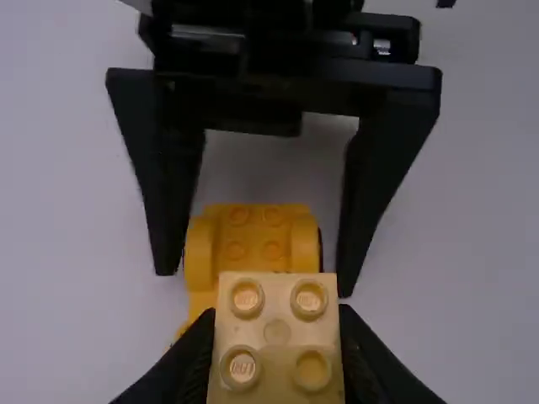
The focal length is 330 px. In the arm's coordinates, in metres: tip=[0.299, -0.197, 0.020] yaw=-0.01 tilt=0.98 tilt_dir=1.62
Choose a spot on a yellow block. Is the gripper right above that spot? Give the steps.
Yellow block: at (278, 334)
Where the gripper would land: (278, 324)
Offset right in the picture ≈ 0.000 m
Offset up in the picture ≈ -0.004 m
Picture right, in the arm's axes = (cos(yaw), sin(yaw)) = (cos(-0.01), sin(-0.01)) = (1.000, -0.010)
Picture up, in the arm's axes = (-sin(yaw), cos(yaw)) = (0.010, 1.000)
Move = offset right × picture right + offset up × picture up = 0.000 × (1.000, -0.010) + (-0.004) × (0.010, 1.000) = (0.000, -0.004) m
New position = tip + move = (0.299, -0.197) + (0.000, -0.004) = (0.299, -0.201) m
Length of the move = √(0.000² + (-0.004)²) = 0.004 m
Lined up (within 0.02 m)? 0.004 < 0.02, so yes
